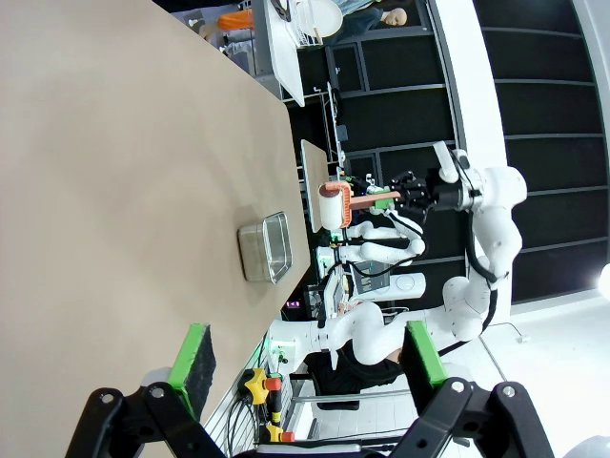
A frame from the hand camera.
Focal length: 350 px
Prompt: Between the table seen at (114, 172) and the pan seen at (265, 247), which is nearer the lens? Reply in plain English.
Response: The table, I think.

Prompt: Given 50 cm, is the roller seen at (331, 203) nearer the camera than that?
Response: no

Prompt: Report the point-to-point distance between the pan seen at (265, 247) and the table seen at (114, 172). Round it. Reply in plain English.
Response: About 34 cm.

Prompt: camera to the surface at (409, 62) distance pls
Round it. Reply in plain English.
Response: Roughly 357 cm from the viewpoint.

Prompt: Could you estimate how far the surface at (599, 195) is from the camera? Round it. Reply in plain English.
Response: Depth: 324 cm.

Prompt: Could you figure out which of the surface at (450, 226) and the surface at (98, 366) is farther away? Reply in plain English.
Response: The surface at (450, 226) lies farther out.

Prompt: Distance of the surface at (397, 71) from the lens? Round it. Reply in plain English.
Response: I'd estimate 361 cm.

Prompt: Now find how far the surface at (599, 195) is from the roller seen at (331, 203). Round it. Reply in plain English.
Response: ~454 cm

